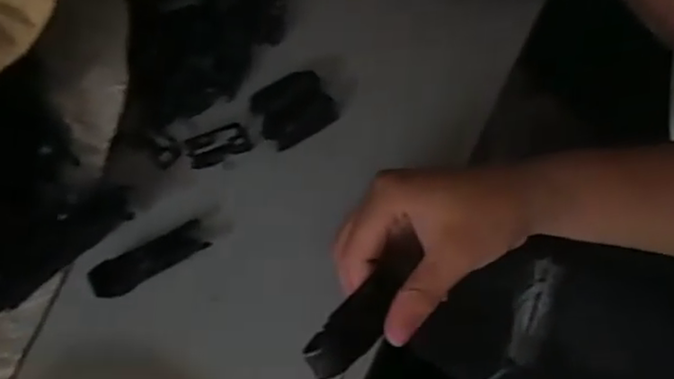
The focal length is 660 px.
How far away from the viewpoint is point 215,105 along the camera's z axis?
444mm

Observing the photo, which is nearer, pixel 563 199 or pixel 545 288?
pixel 563 199

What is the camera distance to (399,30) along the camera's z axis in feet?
1.55

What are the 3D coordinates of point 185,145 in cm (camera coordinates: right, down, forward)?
(-9.7, -2.9, 42.5)

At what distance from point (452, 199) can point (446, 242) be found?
0.073ft

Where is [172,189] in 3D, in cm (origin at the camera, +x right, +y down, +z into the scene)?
(-10.2, 0.0, 40.9)

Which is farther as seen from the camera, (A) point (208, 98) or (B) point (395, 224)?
(A) point (208, 98)

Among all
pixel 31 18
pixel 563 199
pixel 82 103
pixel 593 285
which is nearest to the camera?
pixel 31 18

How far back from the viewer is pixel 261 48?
0.47 metres

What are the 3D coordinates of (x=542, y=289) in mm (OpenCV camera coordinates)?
(149, 73, 479)

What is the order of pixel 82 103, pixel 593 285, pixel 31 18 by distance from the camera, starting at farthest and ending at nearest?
pixel 593 285 → pixel 82 103 → pixel 31 18

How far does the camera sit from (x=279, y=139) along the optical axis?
42.2 centimetres

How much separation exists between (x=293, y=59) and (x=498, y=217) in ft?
0.65

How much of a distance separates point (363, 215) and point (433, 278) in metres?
0.05

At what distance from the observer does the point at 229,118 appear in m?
0.44

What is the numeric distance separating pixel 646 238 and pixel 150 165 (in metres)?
0.30

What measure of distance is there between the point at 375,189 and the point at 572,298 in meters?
0.21

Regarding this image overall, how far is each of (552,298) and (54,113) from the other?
1.173 feet

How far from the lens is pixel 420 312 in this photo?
0.32 meters

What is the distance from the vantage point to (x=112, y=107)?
1.347 feet

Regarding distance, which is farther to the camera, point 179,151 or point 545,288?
point 545,288

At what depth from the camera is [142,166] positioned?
419mm

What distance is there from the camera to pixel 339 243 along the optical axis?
0.34 m
